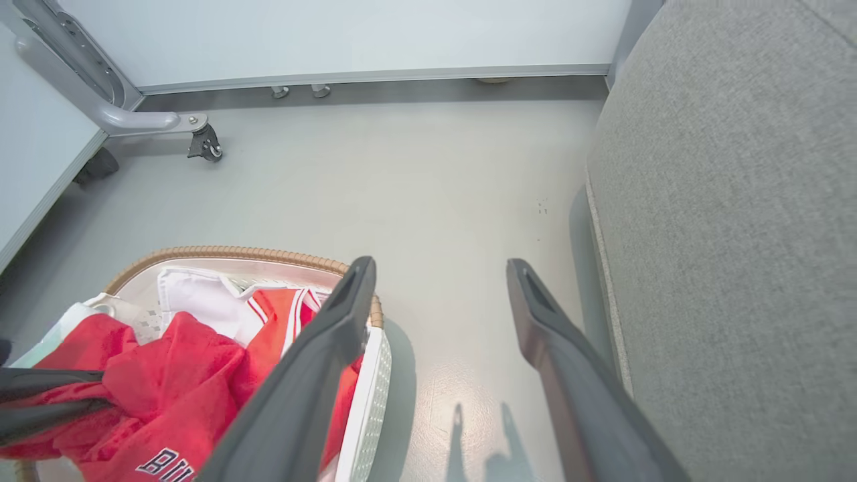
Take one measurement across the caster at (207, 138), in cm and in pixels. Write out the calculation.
Real span: about 6.2 cm
Edge pixels: (204, 158), (210, 125)
Apparent span = sqrt((210 - 204)^2 + (158 - 125)^2) = 34 px
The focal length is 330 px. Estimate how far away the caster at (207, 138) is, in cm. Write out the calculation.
Distance = focal length * real span / apparent span = 330 * 6.2 / 34 = 60.2 cm
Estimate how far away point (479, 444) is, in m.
0.344
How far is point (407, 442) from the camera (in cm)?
35.2
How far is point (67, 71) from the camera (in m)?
0.510
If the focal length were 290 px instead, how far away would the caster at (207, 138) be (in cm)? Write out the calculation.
Distance = focal length * real span / apparent span = 290 * 6.2 / 34 = 52.9 cm
